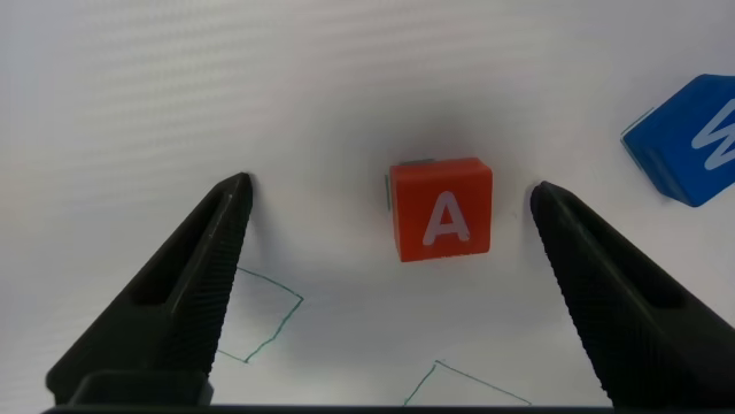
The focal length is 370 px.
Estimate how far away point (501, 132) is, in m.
0.123
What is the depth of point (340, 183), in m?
0.125
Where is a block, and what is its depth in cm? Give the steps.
Pixel: (442, 189)
Opposite edges: (393, 214), (491, 204)
Size in the image = sqrt((491 - 393)^2 + (214 - 204)^2) = 99 px
True size ≈ 3.1 cm
Distance from the camera = focal length * true size / size in the image = 370 * 3.1 / 99 = 11.6 cm
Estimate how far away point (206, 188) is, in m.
0.123
